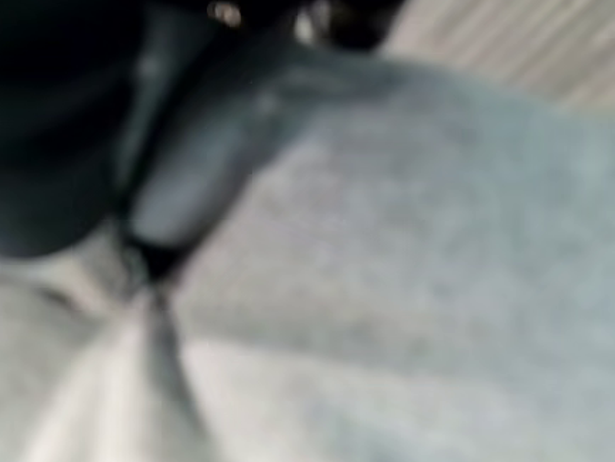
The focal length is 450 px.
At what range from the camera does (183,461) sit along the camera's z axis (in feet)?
0.232

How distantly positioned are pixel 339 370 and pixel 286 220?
0.082 ft

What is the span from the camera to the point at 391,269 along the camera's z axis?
7.2 cm

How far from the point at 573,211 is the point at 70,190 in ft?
0.254

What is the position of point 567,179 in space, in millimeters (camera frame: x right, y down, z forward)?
(40, -8, 78)

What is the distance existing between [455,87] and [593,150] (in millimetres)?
23

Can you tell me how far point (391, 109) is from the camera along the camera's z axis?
0.256 feet

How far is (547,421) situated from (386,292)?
0.027 m

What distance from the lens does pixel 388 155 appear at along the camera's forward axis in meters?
0.076

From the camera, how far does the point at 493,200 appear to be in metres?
0.075

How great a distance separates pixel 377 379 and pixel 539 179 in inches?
1.58

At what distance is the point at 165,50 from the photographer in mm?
64

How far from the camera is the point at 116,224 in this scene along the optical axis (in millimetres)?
75

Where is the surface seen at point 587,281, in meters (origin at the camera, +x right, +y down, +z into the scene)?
(0.040, 0.007, 0.073)

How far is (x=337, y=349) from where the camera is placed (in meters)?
0.072

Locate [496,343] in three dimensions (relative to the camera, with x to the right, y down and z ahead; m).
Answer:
(0.027, 0.016, 0.071)

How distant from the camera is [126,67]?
0.059 m

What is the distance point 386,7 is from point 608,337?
0.206 feet
